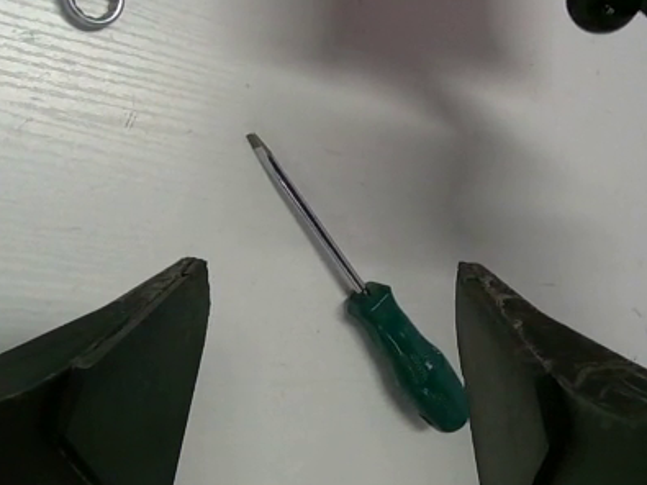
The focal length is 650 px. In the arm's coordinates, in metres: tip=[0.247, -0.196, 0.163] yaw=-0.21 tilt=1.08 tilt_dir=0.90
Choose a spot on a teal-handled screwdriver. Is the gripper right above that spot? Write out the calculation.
Teal-handled screwdriver: at (425, 374)
Going straight down, the gripper lands at: (110, 249)
Offset right in the image: about 0.156 m
Offset up in the image: about -0.070 m
Image right, in the arm's axes = (cos(yaw), sin(yaw)) = (cos(-0.21), sin(-0.21)) = (0.978, -0.208)
Image up, in the arm's axes = (-sin(yaw), cos(yaw)) = (0.208, 0.978)
Move = offset right * image right + offset up * image up = 0.156 * (0.978, -0.208) + (-0.070) * (0.208, 0.978) = (0.138, -0.101) m
Goal = tip + move = (0.247, -0.196) + (0.138, -0.101) = (0.385, -0.297) m
Distance to move = sqrt(0.138^2 + (-0.101)^2) = 0.171 m
Lined up (within 0.02 m)? 0.171 >= 0.02, so no
